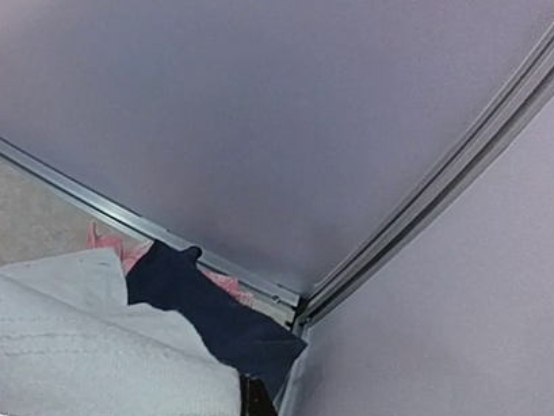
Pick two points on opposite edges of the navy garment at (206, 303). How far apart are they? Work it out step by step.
Real size ≈ 22.0 cm
Endpoints: (139, 260), (294, 360)
Size in pixels = √((294 - 139)² + (360 - 260)²) = 184 px
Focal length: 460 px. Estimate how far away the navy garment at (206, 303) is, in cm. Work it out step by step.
Distance from the camera = focal length · real size / size in pixels = 460 · 22.0 / 184 = 55.0 cm
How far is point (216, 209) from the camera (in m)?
0.62
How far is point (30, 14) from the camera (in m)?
0.51
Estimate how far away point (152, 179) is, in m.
0.62
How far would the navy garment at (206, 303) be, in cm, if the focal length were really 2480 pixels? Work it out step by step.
Distance from the camera = focal length · real size / size in pixels = 2480 · 22.0 / 184 = 296.5 cm
